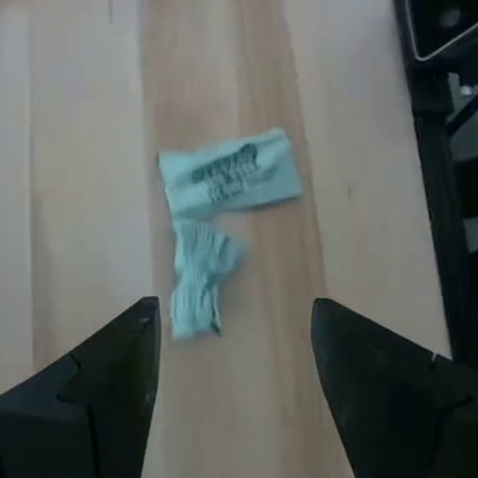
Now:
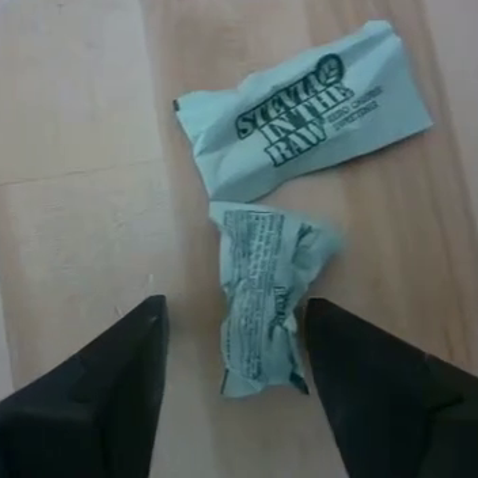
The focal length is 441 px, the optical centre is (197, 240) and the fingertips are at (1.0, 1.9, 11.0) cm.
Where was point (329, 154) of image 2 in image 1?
[244, 200]
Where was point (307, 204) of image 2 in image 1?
[229, 227]
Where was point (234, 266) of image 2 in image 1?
[184, 257]
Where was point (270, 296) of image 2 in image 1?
[204, 276]
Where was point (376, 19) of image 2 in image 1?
[277, 127]
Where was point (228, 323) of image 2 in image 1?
[177, 290]
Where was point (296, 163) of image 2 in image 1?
[225, 202]
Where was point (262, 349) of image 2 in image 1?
[196, 306]
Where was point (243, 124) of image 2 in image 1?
[196, 175]
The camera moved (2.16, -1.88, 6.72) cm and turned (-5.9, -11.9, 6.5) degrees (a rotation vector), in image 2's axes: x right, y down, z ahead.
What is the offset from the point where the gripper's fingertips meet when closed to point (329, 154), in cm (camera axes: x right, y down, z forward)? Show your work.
In image 1: (244, 200)
Lens distortion: small
Corrected for the turn = (244, 200) rotated by (5.9, 11.9, -6.5) degrees = (334, 140)
Shift in y = 140 − 154 = -14 px
Pixels from centre = 140 − 240 = -100 px
Depth = (focal length × move down − pixels from centre × move ahead) / shift = (441 × (-1.88) − (-100) × 6.72) / (-14) = (-829.08 − (-672)) / (-14) = -157.08 / (-14) = 11.2 cm
Right of the camera = (x − centre x) × depth / focal length = (329 − 197) × 11.2 / 441 = 3.4 cm
Down from the camera = (y − centre y) × depth / focal length = (154 − 240) × 11.2 / 441 = -2.2 cm
Offset = (right, down, depth) − fingertips = (3.4, -2.2, 11.2) − (1.0, 1.9, 11.0) = (2.4, -4.1, 0.2) cm
Between the fingers? no
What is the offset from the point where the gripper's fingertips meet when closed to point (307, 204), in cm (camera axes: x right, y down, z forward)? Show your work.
In image 1: (229, 227)
Lens distortion: small
Corrected for the turn = (229, 227) rotated by (5.9, 11.9, -6.5) degrees = (320, 171)
Shift in y = 171 − 204 = -33 px
Pixels from centre = 171 − 240 = -69 px
Depth = (focal length × move down − pixels from centre × move ahead) / shift = (441 × (-1.88) − (-69) × 6.72) / (-33) = (-829.08 − (-463.68)) / (-33) = -365.4 / (-33) = 11.1 cm
Right of the camera = (x − centre x) × depth / focal length = (307 − 197) × 11.1 / 441 = 2.8 cm
Down from the camera = (y − centre y) × depth / focal length = (204 − 240) × 11.1 / 441 = -0.9 cm
Offset = (right, down, depth) − fingertips = (2.8, -0.9, 11.1) − (1.0, 1.9, 11.0) = (1.8, -2.8, 0.1) cm
Between the fingers? no
